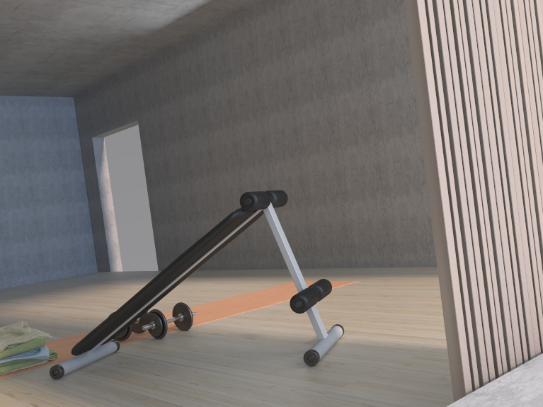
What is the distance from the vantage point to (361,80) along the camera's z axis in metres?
5.55

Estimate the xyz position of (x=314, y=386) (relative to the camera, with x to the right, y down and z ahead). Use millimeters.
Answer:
(159, 671, 2283)

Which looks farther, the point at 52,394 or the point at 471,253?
the point at 52,394

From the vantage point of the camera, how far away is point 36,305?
6.32 meters

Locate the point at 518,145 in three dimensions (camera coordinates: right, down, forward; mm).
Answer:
(582, -137, 1454)

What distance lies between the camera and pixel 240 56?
22.3 ft

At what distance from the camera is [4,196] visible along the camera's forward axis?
926 cm

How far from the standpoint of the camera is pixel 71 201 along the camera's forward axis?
988 centimetres

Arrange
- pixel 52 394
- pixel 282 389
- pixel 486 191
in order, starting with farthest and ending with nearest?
pixel 52 394
pixel 282 389
pixel 486 191

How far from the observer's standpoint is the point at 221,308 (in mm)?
4460

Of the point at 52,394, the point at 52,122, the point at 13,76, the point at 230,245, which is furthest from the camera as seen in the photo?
the point at 52,122

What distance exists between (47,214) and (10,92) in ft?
5.99

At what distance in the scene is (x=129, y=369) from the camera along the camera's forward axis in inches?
117

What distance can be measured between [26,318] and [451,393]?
4.31m

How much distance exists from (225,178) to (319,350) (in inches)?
188

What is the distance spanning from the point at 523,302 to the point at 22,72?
26.2ft

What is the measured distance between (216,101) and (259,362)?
191 inches

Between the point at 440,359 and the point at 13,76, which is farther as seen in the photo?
the point at 13,76

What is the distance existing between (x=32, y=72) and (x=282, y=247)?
655cm

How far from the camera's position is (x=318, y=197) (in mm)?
6103

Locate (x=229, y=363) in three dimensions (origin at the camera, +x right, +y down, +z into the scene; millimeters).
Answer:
(-187, 718, 2812)

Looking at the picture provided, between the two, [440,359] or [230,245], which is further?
[230,245]

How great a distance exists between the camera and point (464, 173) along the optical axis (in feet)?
4.27
